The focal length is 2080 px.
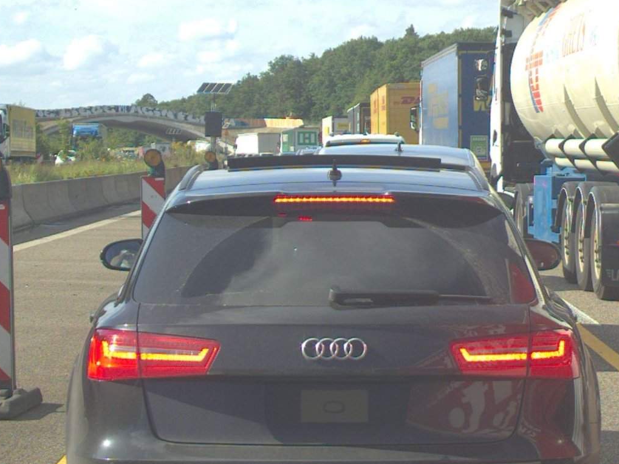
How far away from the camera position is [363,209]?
6966 mm

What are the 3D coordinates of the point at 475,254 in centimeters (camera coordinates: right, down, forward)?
(53, 7, 659)

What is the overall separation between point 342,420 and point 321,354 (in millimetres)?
213

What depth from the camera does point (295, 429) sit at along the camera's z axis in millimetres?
6594

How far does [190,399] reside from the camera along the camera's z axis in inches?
257

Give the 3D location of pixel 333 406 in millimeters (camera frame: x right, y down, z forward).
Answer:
(73, 531, 6408)

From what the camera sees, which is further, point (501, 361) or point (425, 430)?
point (501, 361)

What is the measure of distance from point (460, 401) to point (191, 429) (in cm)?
85

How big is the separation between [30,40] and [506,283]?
5.89 meters

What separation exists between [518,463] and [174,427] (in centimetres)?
108

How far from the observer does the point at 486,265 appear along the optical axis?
22.2 ft

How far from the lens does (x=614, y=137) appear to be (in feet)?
73.0

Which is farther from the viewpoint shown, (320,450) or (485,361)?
(485,361)

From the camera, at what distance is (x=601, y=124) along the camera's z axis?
915 inches

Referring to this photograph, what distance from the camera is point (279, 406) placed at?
261 inches

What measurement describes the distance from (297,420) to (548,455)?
0.80m

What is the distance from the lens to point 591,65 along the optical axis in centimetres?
2256

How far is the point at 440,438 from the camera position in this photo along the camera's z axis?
6521mm

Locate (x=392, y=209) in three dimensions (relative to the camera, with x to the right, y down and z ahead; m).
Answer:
(0.27, -0.07, 6.92)

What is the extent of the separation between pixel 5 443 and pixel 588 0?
16.0 metres

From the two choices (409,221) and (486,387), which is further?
(409,221)
